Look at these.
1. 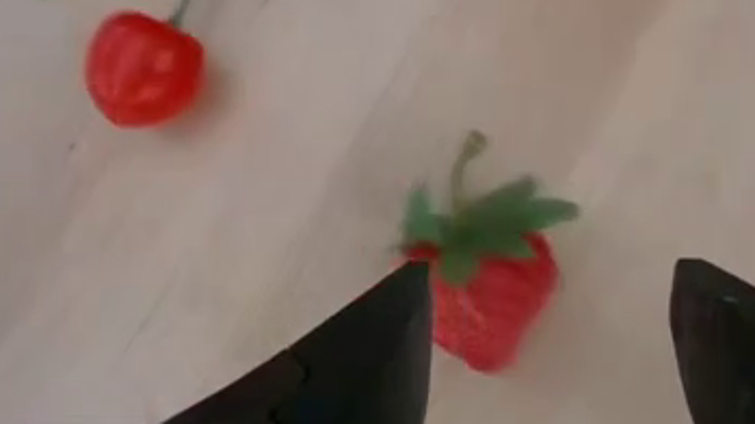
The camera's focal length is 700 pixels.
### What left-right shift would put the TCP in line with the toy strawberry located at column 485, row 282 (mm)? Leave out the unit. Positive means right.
-7

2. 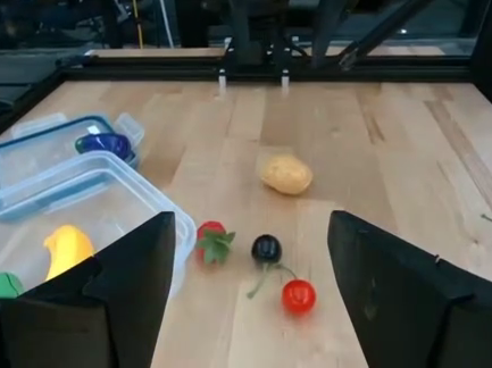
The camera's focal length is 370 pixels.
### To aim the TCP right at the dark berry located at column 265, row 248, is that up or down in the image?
down

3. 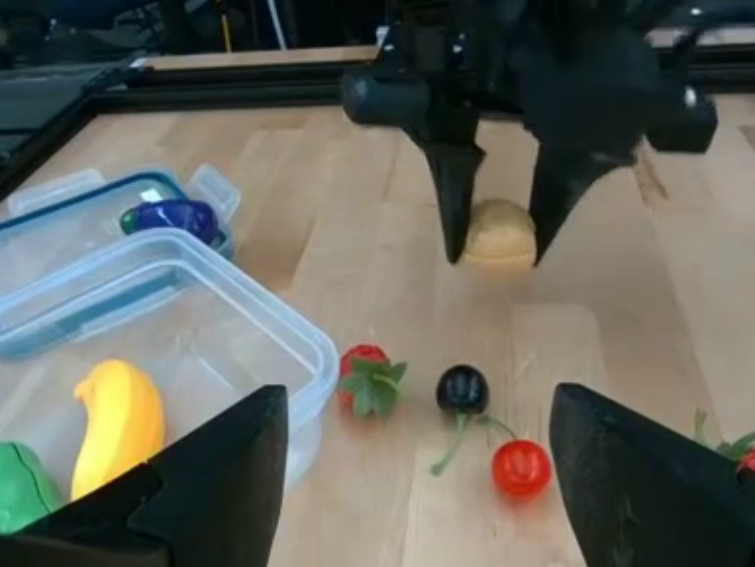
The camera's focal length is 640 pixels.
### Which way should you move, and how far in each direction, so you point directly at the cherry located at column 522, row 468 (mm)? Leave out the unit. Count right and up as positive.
[56, -99]

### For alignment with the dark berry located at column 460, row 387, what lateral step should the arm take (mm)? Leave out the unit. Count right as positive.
35

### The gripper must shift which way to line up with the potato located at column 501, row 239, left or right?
right

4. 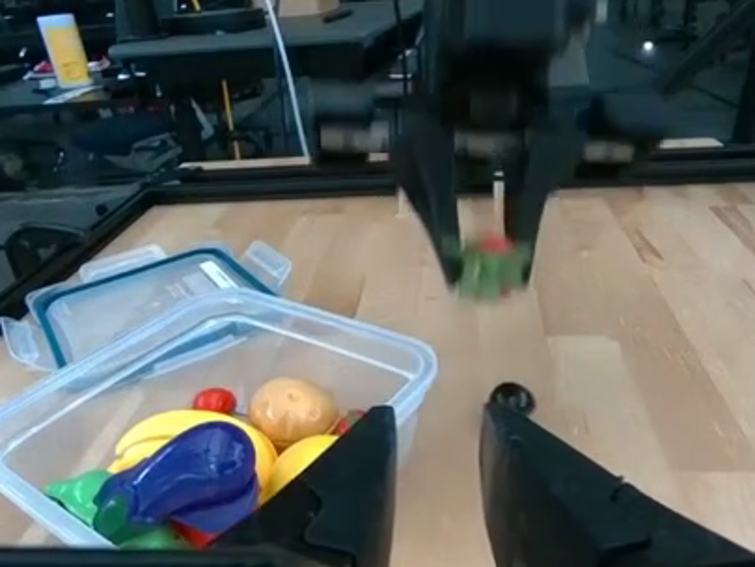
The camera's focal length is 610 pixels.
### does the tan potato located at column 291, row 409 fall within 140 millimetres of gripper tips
No

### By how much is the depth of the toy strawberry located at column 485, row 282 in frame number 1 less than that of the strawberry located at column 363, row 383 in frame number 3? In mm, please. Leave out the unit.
174

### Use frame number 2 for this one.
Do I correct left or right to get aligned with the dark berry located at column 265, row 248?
right

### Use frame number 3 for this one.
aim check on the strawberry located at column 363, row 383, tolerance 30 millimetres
No

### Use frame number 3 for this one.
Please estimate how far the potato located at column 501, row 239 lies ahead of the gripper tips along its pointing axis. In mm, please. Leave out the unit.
229

